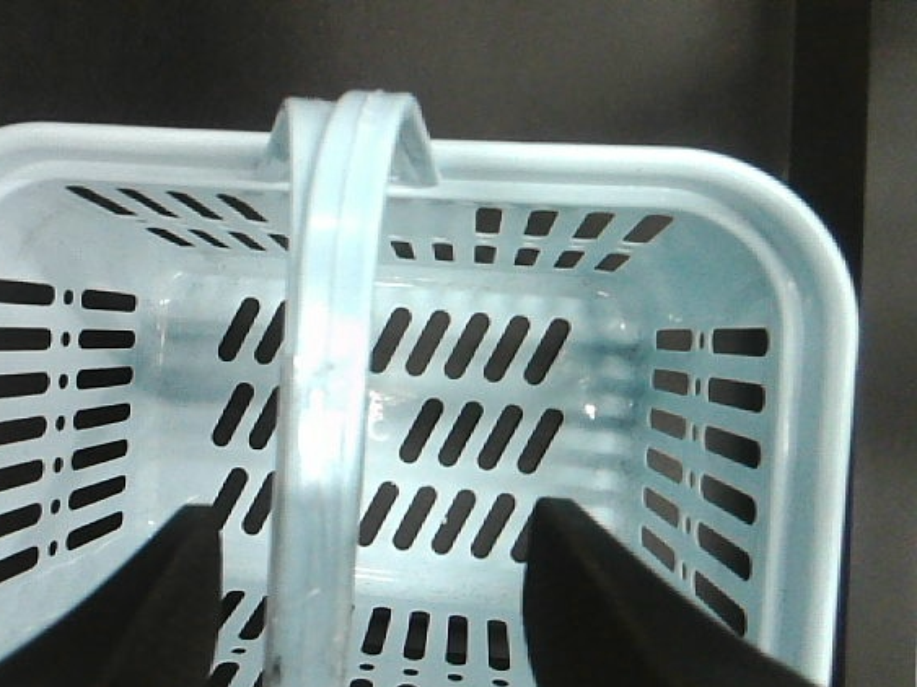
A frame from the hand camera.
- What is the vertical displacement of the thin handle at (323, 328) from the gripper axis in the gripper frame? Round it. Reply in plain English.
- Move 3 centimetres up.
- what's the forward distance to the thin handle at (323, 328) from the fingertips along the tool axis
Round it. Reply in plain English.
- 1 centimetre from the fingertips.
